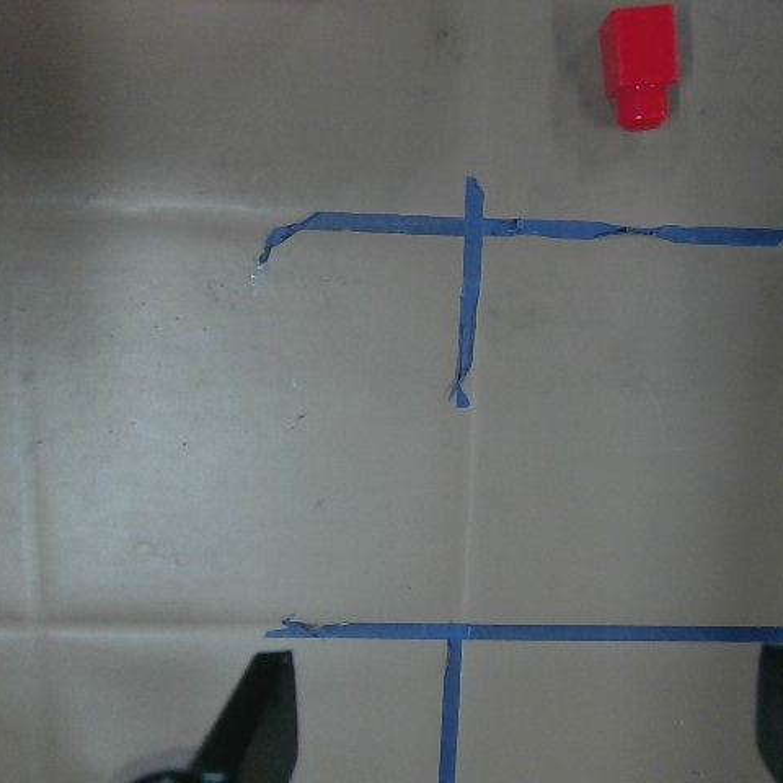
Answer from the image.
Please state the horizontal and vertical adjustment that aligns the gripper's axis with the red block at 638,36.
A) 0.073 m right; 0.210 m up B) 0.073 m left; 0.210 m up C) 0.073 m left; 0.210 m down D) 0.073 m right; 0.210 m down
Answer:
A
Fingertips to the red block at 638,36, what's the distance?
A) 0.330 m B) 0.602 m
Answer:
A
